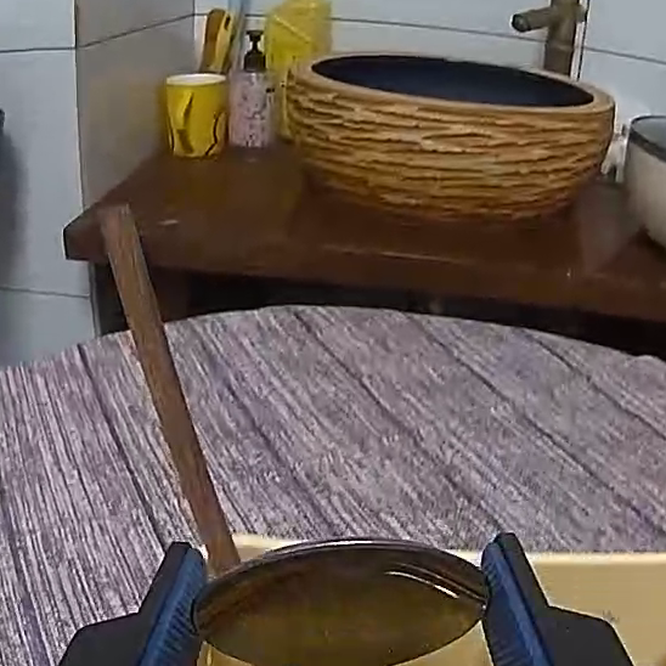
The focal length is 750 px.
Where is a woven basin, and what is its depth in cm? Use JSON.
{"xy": [451, 133], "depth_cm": 67.6}
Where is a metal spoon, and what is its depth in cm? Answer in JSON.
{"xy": [342, 607], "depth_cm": 11.4}
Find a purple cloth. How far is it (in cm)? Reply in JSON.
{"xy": [342, 424], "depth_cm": 46.2}
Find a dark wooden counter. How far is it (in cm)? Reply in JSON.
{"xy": [244, 242], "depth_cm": 71.9}
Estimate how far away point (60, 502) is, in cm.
38.1
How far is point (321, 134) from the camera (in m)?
0.747
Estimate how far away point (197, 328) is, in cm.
55.2
